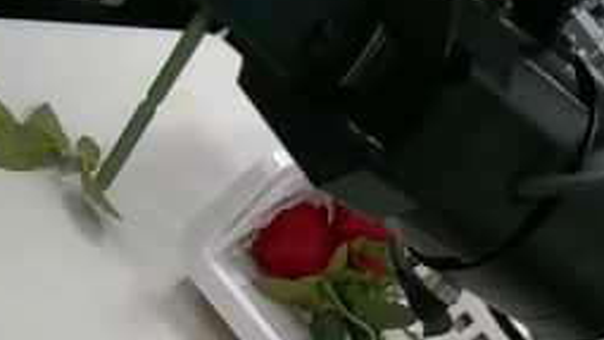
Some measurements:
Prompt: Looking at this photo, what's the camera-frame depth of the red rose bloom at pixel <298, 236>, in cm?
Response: 76.7 cm.

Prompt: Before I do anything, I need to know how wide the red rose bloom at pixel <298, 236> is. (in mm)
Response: 70 mm.

